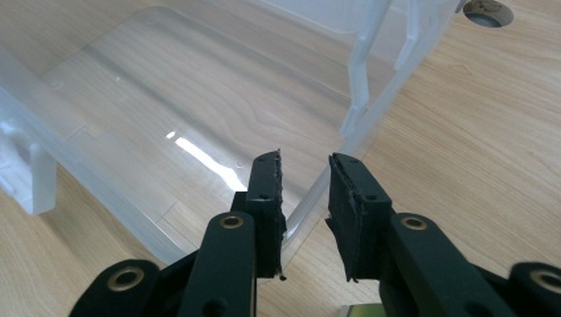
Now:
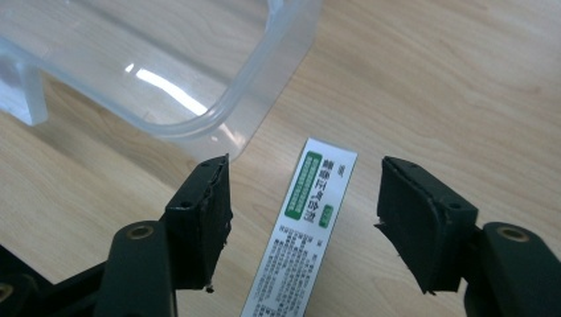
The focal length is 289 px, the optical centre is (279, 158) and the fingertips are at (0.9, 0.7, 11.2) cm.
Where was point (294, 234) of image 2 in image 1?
out of view
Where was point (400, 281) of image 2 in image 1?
out of view
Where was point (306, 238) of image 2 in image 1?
out of view
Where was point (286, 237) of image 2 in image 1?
out of view
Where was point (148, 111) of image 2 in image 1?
[175, 203]
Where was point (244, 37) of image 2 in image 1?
[291, 127]
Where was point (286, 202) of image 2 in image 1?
out of view
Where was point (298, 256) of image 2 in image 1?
out of view
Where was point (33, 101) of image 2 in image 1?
[40, 187]
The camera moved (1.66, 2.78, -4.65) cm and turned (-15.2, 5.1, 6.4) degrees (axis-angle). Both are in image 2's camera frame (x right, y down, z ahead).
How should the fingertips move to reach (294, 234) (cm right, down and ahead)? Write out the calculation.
In image 1: out of view, so can't triangulate
Depth by eye ≈ 14.2 cm
Right of the camera = (x − centre x) × depth ÷ focal length = (294 − 279) × 14.2 ÷ 289 = 0.7 cm
Down from the camera = (y − centre y) × depth ÷ focal length = (234 − 158) × 14.2 ÷ 289 = 3.7 cm
From the fingertips = (right, down, depth) − fingertips = (0.7, 3.7, 14.2) − (0.9, 0.7, 11.2) = (-0.2, 3.0, 3.0) cm
Would closing now pinch that exact spot? no
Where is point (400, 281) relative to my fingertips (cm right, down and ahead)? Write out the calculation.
In image 1: out of view, so can't triangulate
Depth by eye ≈ 22.3 cm
Right of the camera ≈ 9.4 cm
Down from the camera ≈ 9.7 cm
From the fingertips = (right, down, depth) − fingertips = (9.4, 9.7, 22.3) − (0.9, 0.7, 11.2) = (8.5, 9.0, 11.1) cm
Would closing now pinch that exact spot? no
